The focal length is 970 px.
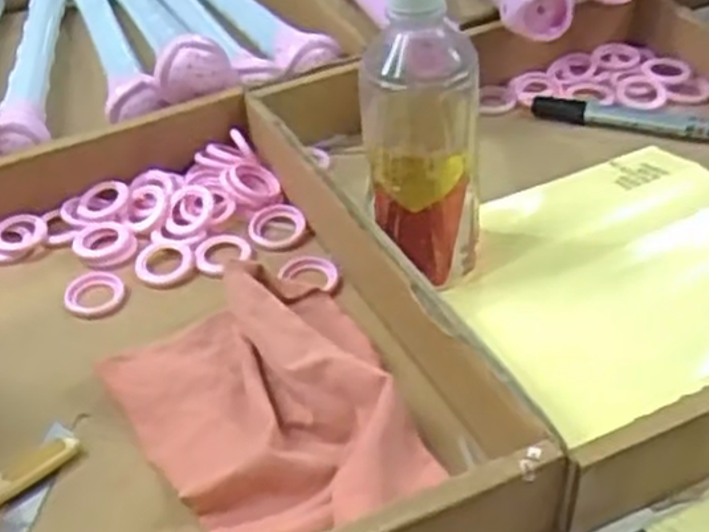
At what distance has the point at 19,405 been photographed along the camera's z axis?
0.527 metres

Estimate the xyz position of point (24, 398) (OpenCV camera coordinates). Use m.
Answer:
(-0.184, 0.074, 0.530)

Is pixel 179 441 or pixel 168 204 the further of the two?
pixel 168 204

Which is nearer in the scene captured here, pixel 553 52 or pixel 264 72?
pixel 264 72

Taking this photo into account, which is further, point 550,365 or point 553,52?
point 553,52

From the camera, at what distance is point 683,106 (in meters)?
0.738

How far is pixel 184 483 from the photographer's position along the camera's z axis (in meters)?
0.462

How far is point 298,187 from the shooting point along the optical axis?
0.625 meters

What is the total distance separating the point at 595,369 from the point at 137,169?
0.329 m

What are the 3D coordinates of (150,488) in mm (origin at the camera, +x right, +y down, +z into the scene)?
(-102, 111, 478)

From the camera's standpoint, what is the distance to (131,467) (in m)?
0.489

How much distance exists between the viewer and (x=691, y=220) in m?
0.576

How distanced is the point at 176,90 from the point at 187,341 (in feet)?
0.670

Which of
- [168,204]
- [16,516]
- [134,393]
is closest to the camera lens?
[16,516]

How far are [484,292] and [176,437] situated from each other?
204 mm

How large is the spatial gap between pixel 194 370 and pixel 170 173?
177 mm

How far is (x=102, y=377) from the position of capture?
1.711 feet

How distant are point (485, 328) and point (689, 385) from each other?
11.6 cm

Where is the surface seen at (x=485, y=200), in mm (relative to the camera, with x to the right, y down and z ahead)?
(88, -44, 659)

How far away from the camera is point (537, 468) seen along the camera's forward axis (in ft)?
1.397

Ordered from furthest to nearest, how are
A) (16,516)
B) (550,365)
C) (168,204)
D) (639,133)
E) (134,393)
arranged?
(639,133) → (168,204) → (550,365) → (134,393) → (16,516)

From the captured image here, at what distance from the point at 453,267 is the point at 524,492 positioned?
0.187m

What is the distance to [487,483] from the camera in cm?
41.6
